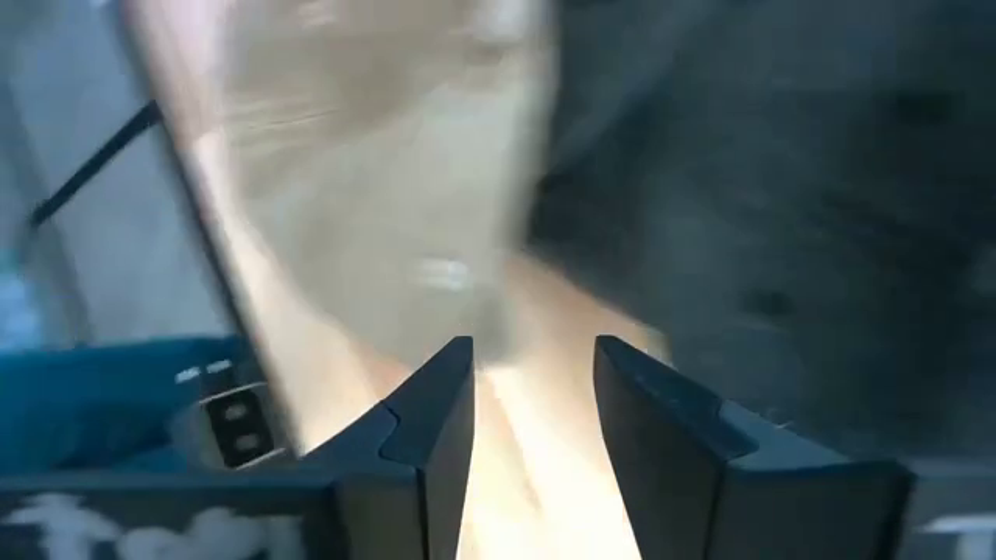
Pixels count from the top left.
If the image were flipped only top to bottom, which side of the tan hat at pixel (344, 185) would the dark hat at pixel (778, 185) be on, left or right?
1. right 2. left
1.
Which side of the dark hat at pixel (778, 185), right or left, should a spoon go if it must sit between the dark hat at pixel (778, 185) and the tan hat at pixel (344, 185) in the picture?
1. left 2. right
1.
